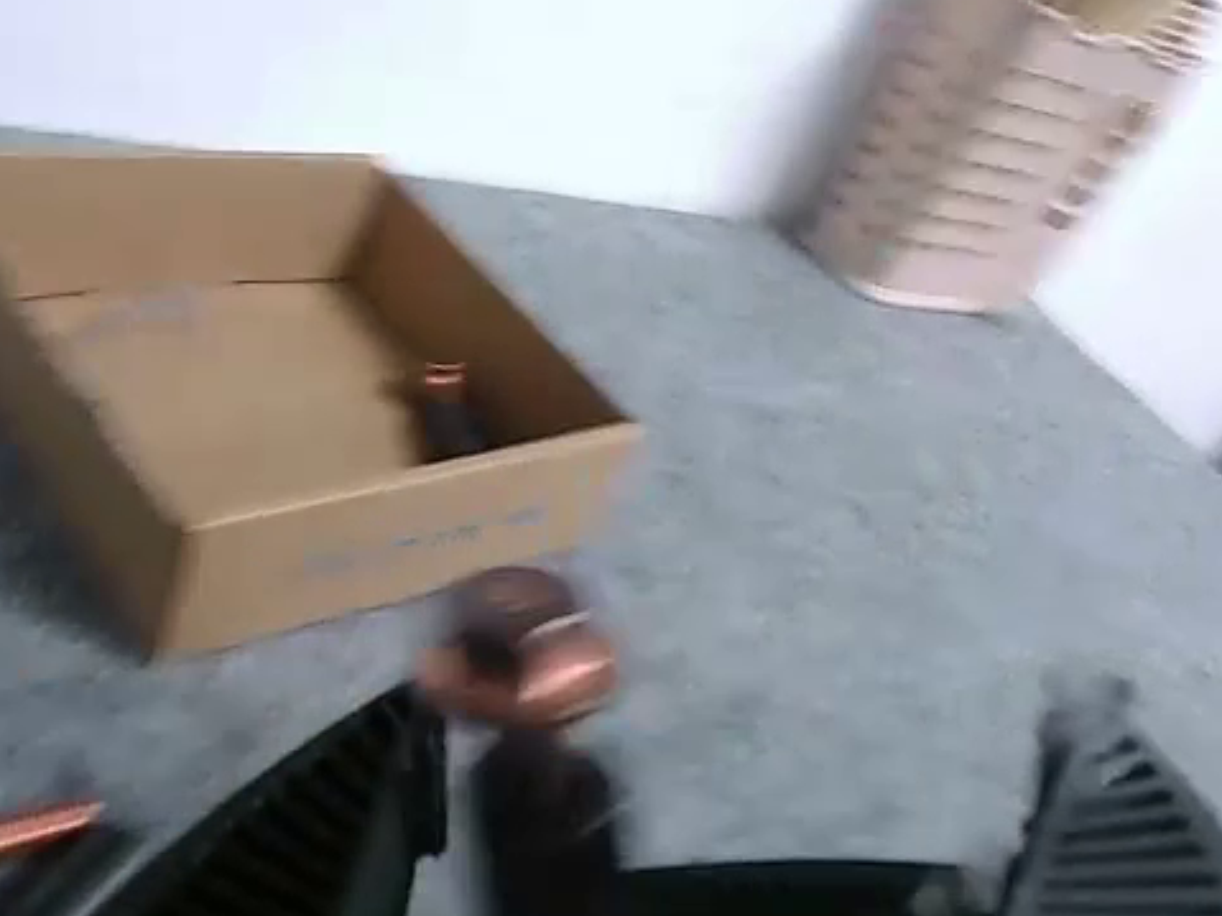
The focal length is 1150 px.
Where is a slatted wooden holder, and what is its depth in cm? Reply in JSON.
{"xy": [1003, 118], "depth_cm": 58.0}
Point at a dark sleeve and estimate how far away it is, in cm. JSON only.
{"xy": [549, 894], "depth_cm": 12.4}
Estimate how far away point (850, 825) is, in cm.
31.5
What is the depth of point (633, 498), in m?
0.386
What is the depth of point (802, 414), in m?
0.475
